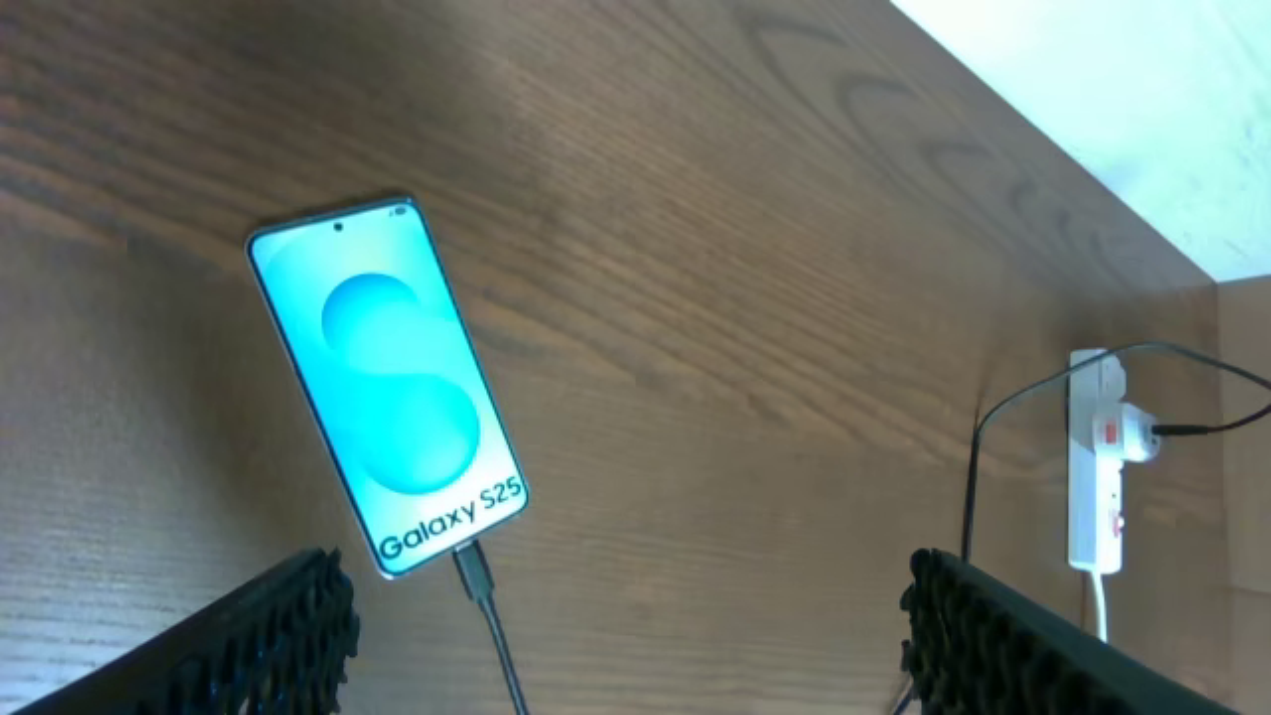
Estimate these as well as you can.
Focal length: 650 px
Query: If this image were projected onto a see-through screen, is the white adaptor on the left or right for viewers behind the screen?
Result: Left
Query: If a grayscale depth render shows close things white and distant things black, which would be blacker, the white adaptor or the phone?
Result: The white adaptor
Query: Which of the white adaptor or the phone survives longer if the picture is cropped upward from its bottom?
Result: The phone
Query: In a right-to-left scan of the image, is the white adaptor met before or after the midpoint?
Result: Before
